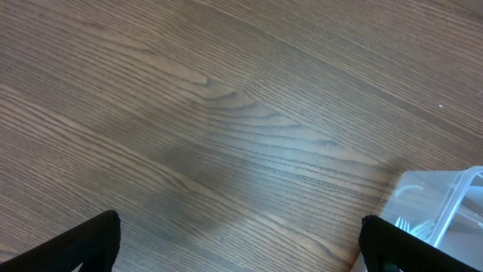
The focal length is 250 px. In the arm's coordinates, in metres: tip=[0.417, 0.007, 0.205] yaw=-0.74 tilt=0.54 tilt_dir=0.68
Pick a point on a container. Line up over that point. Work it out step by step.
Container: at (433, 208)
Where the gripper would land: (226, 177)
Error right in the picture ≈ 0.202 m
Error up in the picture ≈ -0.024 m
Picture right, in the arm's axes = (cos(yaw), sin(yaw)) = (cos(-0.74), sin(-0.74)) = (0.738, -0.674)
Picture up, in the arm's axes = (-sin(yaw), cos(yaw)) = (0.674, 0.738)
Move = error right · picture right + error up · picture up = 0.202 · (0.738, -0.674) + (-0.024) · (0.674, 0.738) = (0.133, -0.154) m
Target = tip + move = (0.417, 0.007) + (0.133, -0.154) = (0.550, -0.147) m
Distance to move = √(0.133² + (-0.154)²) = 0.203 m
Lined up before moving (within 0.02 m)? 0.203 ≥ 0.02, so no
